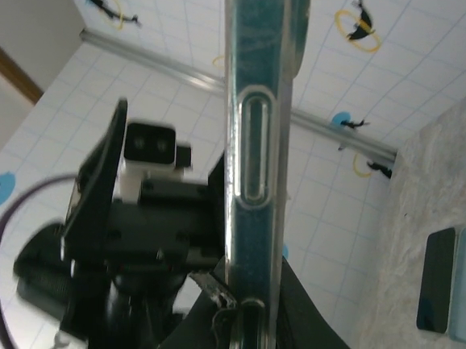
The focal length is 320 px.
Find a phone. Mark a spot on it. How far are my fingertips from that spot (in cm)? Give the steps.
Where the fingertips would meet: at (253, 271), depth ≈ 9.5 cm
Phone: at (438, 268), depth ≈ 45.1 cm
Ahead = object depth − fingertip depth = 45.1 − 9.5 = 35.6 cm
Right of the fingertips ≈ 27.5 cm
Down from the fingertips ≈ 12.8 cm
Total distance = √(ahead² + right² + down²) = √(35.6² + 27.5² + 12.8²) = 46.8 cm
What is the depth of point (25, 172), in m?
0.779
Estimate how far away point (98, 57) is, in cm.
90.6
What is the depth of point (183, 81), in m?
0.900
